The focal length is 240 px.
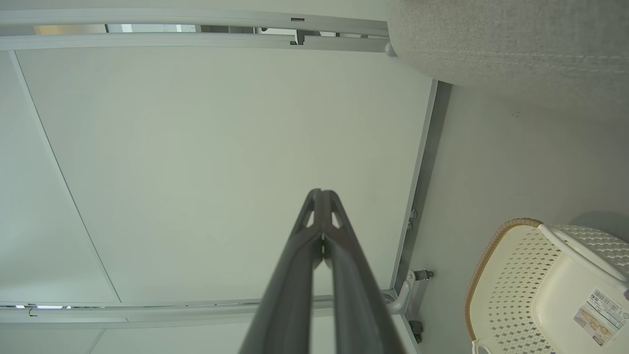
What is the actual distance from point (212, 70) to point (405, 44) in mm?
532

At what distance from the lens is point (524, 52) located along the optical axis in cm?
16.8

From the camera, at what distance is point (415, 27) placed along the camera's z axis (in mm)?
298

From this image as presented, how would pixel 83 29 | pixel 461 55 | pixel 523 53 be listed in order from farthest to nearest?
pixel 83 29
pixel 461 55
pixel 523 53

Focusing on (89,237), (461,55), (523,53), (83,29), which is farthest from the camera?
(89,237)

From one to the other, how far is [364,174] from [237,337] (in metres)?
0.739

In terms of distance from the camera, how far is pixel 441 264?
0.818m

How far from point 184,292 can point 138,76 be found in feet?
2.749

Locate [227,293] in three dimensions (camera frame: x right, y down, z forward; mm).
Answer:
(-366, 491, 1018)

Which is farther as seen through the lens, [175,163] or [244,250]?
[244,250]

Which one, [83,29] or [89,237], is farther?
[89,237]

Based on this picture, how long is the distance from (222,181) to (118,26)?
50.4 cm

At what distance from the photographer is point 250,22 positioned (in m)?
0.624

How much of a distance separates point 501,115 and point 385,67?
0.319 metres

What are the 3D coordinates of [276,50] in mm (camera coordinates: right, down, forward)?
(-100, -348, 656)

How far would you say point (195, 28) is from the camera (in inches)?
24.62

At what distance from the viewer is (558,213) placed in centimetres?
43.7

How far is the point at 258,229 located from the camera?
0.893 m

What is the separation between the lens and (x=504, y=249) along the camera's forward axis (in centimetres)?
41.0

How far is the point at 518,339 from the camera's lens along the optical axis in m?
0.445

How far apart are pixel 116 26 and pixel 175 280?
0.897 m

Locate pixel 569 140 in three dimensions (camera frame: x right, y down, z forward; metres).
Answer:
(0.462, -0.067, 0.414)

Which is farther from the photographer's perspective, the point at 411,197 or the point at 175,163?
the point at 411,197
